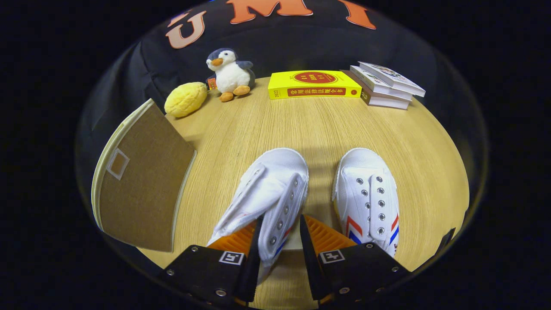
Query: Estimate the distance between the camera and the penguin plush at pixel <229, 74>.
Result: About 338 mm from the camera.
Query: If I'm looking through this camera, how far away is point <168, 172>?
Result: 192 mm.
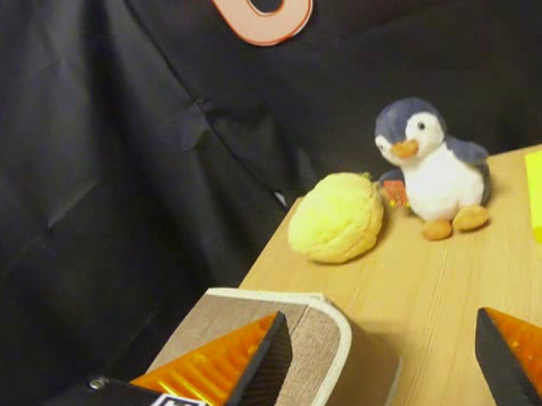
Query: Estimate the distance between the camera and the yellow squishy ball at pixel <335, 218>.
Result: About 557 mm from the camera.
Query: If I'm looking through this camera, how far away is the toy penguin at pixel <433, 169>?
Result: 482 mm.
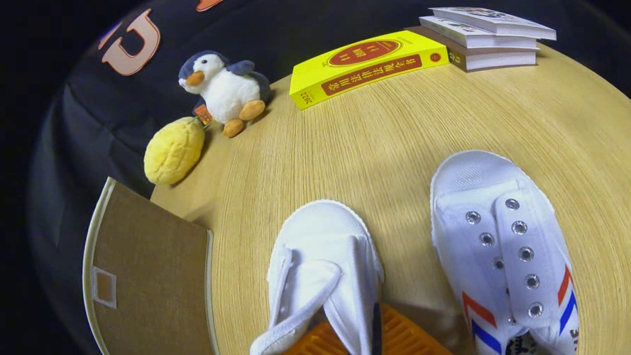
Query: Estimate the distance between the camera and point <196, 236>.
Result: About 271 mm from the camera.
Query: If I'm looking through this camera, how far away is point <237, 322>?
Result: 197 mm.
